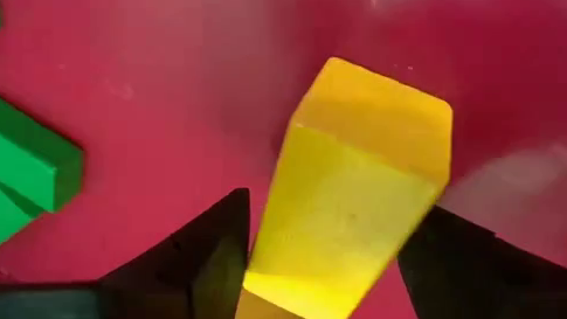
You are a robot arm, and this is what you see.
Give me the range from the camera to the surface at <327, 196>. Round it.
approximately 8 cm
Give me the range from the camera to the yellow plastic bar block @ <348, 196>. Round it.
approximately 8 cm
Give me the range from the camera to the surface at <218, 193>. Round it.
approximately 14 cm
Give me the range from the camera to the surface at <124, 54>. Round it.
approximately 12 cm
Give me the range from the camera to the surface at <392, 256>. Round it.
approximately 8 cm
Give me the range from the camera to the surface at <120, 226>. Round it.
approximately 18 cm
